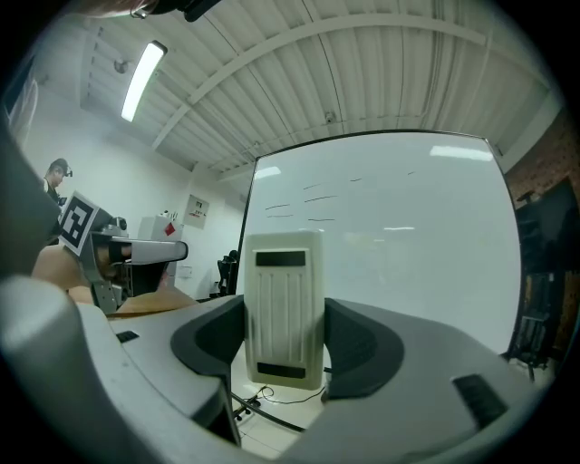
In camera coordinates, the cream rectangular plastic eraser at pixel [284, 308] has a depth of 8cm.
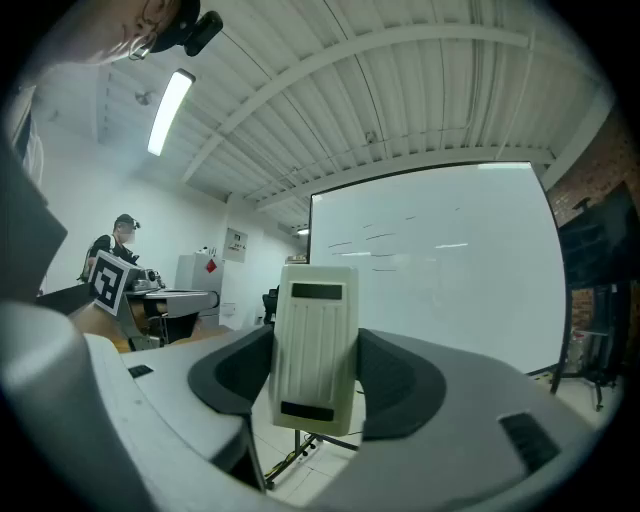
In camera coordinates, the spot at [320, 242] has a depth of 73cm.
